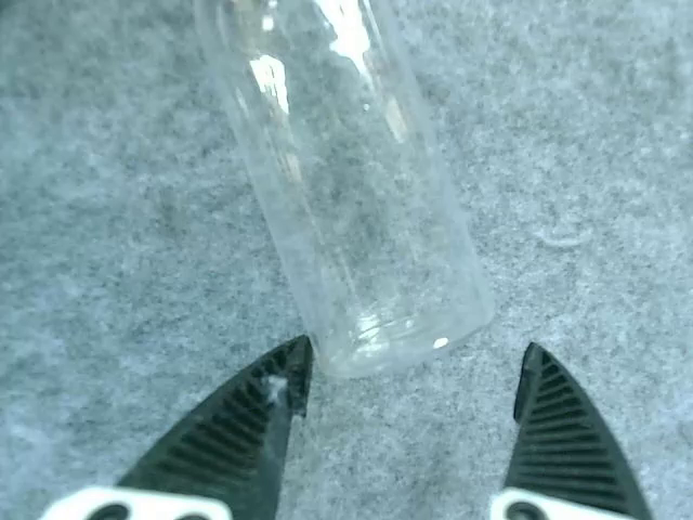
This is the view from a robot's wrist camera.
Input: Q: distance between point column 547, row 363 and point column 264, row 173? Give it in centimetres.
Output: 8 cm
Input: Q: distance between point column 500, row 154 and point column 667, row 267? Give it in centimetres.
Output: 7 cm
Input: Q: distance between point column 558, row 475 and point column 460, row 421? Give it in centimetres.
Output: 5 cm
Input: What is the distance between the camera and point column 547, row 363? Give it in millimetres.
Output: 113 mm
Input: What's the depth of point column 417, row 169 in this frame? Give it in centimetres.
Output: 13 cm
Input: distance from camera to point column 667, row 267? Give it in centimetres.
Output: 15 cm
